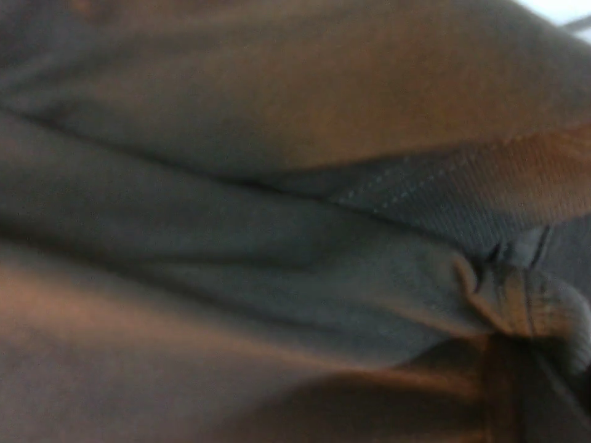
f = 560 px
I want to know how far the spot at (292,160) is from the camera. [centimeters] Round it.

Estimated at 12 centimeters.

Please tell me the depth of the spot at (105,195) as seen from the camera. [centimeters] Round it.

About 12 centimeters from the camera.

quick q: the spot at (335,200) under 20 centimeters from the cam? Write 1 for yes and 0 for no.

1

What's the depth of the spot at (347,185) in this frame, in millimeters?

I'd estimate 117 millimeters.

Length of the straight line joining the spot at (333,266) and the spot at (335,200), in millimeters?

About 14 millimeters apart.

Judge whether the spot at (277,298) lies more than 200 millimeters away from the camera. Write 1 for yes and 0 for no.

0

